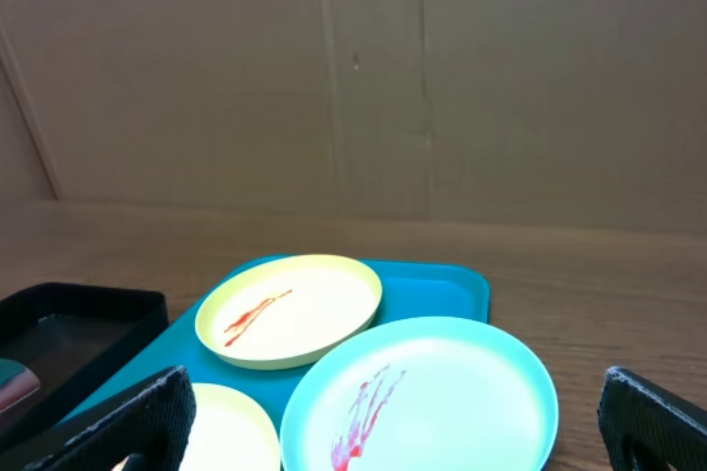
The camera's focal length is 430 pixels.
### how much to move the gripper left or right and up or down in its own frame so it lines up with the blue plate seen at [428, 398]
2.5 cm right, 17.9 cm down.

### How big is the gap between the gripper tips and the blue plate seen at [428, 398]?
25.0 cm.

